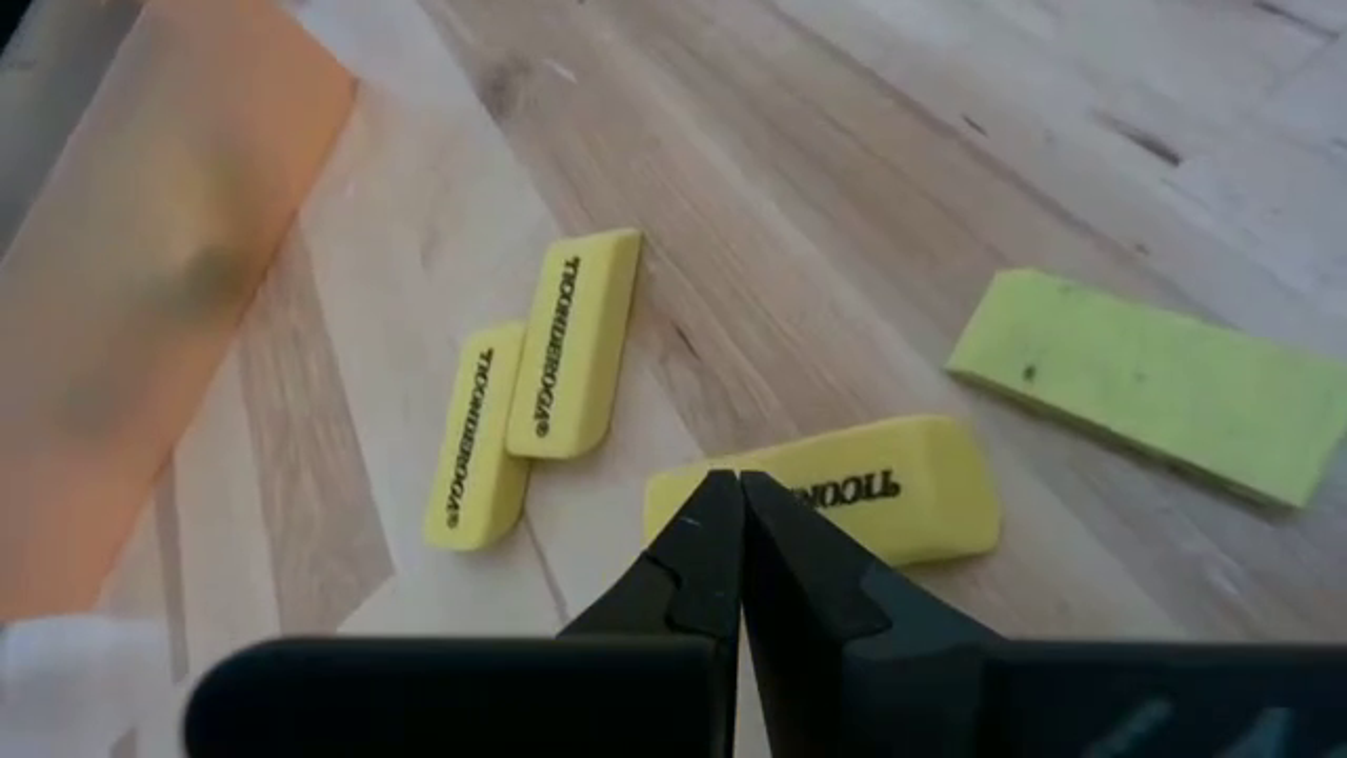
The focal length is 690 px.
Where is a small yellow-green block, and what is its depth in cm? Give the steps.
Position in the image: (1217, 399)
Edge pixels: (1131, 443), (1174, 315)
Apparent span = √((1174 - 1131)² + (443 - 315)²) = 135 px
Real span ≈ 2.0 cm
Distance = focal length · real span / apparent span = 690 · 2.0 / 135 = 10.2 cm
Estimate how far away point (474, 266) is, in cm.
20.0
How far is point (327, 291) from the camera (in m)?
0.239
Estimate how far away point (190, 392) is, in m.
0.260
